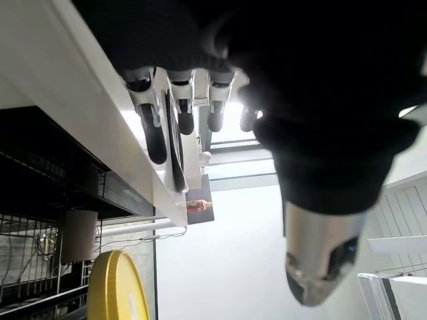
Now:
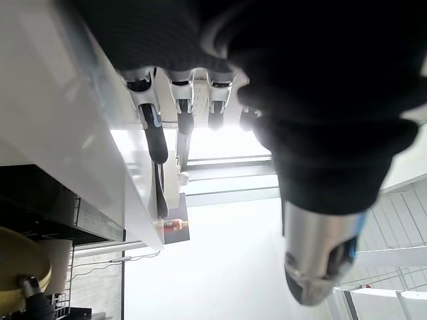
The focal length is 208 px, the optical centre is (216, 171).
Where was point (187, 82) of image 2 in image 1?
on the gripper
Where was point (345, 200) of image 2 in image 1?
on the gripper
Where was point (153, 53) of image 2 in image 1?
on the gripper
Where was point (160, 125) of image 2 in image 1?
on the gripper
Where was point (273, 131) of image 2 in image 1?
on the gripper
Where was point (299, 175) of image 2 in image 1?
on the gripper
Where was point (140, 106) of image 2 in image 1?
on the gripper
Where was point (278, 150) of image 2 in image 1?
on the gripper
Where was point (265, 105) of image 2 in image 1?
on the gripper
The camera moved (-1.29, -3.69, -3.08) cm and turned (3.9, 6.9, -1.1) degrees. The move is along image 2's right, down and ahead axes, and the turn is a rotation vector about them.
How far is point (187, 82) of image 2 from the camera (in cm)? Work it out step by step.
In image 1: it moves with the camera, so can't triangulate
Estimated depth: about 13.9 cm
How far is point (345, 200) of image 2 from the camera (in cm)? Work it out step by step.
In image 1: it moves with the camera, so can't triangulate
Estimated depth: about 6.0 cm
